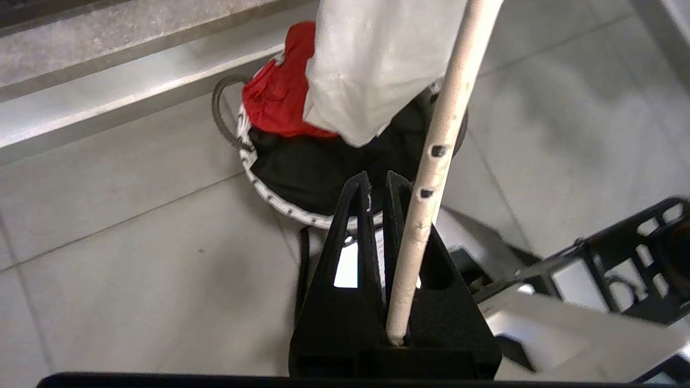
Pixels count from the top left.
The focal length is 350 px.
In camera coordinates, the point at x=528, y=235 has a depth of 1032 mm.
In camera coordinates, the point at x=179, y=145 has a depth of 931 mm.
In camera coordinates, the small round laundry basket at x=269, y=196 has a depth of 623 mm.
In camera coordinates, the point at x=48, y=61 has a depth of 660 mm.
In camera coordinates, the point at x=533, y=109 has a depth of 1099 mm.
In camera coordinates, the point at x=136, y=26 has a depth of 691 mm.
Measured in 3D, the distance from the small round laundry basket at x=269, y=196 to the point at x=136, y=26 is 447 mm.
